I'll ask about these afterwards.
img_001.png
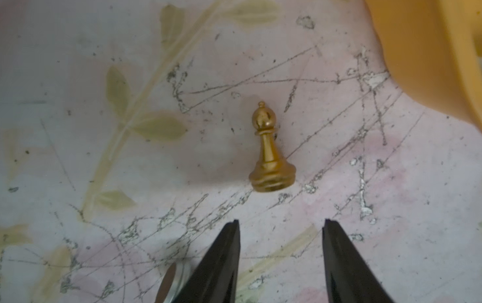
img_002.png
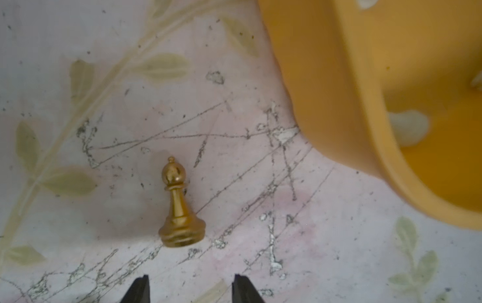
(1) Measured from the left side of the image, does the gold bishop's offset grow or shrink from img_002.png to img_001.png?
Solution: grow
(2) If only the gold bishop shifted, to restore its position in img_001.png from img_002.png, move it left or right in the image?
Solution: right
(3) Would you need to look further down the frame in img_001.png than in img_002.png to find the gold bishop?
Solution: no
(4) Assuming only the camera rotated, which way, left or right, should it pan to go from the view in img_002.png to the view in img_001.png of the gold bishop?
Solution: left
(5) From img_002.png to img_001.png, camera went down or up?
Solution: down
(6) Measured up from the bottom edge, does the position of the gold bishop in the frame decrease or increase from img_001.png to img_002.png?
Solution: decrease
